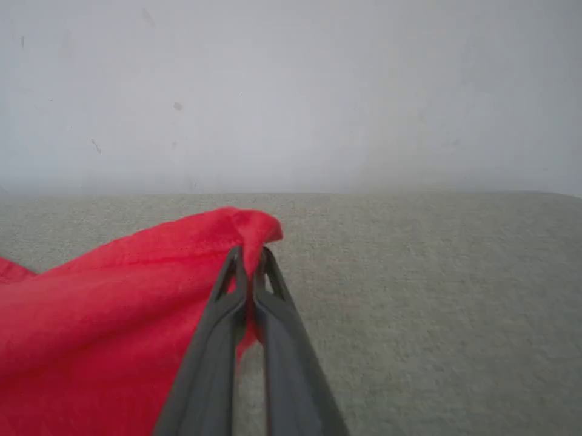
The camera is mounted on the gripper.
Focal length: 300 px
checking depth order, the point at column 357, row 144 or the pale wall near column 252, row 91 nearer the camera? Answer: The pale wall near column 252, row 91
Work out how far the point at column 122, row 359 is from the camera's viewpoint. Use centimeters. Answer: Approximately 16.8 centimeters
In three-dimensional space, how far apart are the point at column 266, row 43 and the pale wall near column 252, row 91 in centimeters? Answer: Approximately 4.7 centimeters
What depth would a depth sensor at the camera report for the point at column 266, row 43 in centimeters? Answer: Approximately 28.0 centimeters
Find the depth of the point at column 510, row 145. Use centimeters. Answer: Approximately 36.2 centimeters
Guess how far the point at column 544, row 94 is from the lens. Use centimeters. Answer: Approximately 32.2 centimeters
